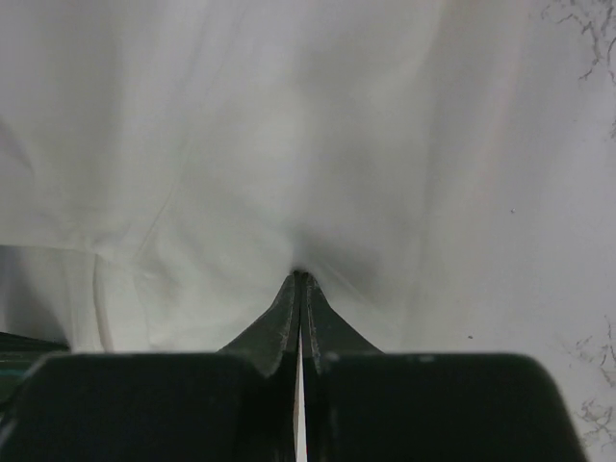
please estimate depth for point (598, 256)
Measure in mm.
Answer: 143 mm
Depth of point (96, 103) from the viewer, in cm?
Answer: 13.2 cm
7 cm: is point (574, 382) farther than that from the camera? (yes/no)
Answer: yes
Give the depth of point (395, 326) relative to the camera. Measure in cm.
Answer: 15.4 cm
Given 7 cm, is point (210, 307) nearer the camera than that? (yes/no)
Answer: no
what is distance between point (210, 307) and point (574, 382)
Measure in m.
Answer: 0.157 m
